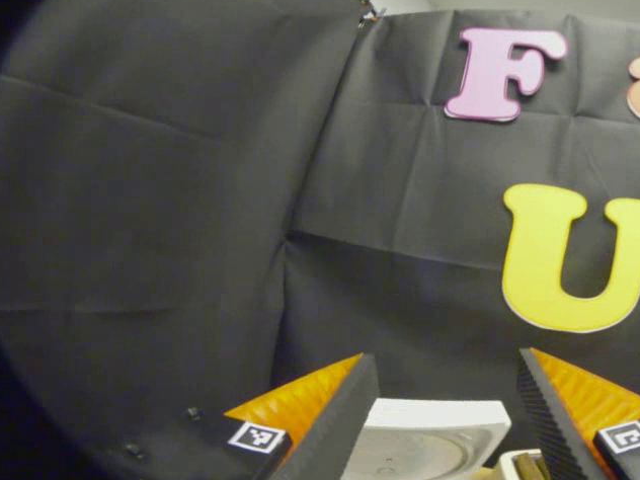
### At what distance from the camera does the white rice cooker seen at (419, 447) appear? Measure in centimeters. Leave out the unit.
30.9

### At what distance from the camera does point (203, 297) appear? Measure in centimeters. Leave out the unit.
75.6

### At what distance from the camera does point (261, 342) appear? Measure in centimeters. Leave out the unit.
88.9

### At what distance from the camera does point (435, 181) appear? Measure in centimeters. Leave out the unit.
72.5

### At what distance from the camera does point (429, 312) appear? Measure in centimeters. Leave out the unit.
69.5

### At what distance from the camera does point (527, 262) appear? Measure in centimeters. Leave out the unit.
56.8

